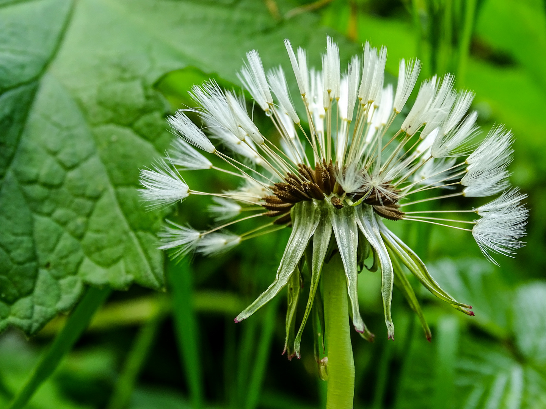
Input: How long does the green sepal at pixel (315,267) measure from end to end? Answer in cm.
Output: 1.5 cm
